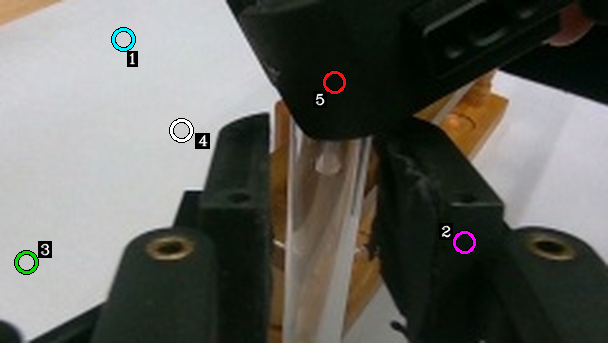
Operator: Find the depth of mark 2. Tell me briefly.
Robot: About 74 mm.
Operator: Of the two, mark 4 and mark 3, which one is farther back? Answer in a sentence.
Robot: I'd go with mark 4.
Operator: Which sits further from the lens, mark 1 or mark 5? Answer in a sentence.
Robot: That would be mark 1.
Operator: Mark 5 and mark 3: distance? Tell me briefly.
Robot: Best guess: 224 mm.
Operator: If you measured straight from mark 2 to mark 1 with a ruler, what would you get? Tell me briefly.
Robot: About 377 mm.
